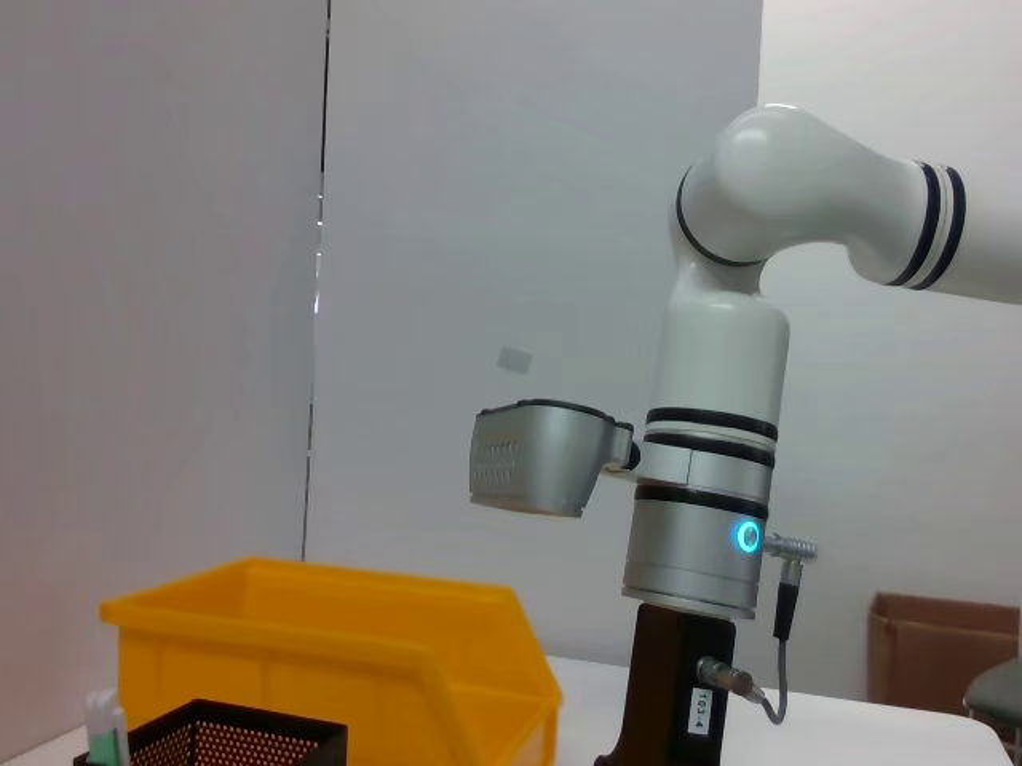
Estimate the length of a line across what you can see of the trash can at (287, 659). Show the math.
Real span ~ 24.3 cm
Endpoints: (119, 640), (559, 690)
Span in the image = sqrt((559 - 119)**2 + (690 - 640)**2) = 443 px
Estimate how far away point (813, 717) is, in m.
0.732
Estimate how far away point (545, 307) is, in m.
0.882
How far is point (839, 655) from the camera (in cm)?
258.8
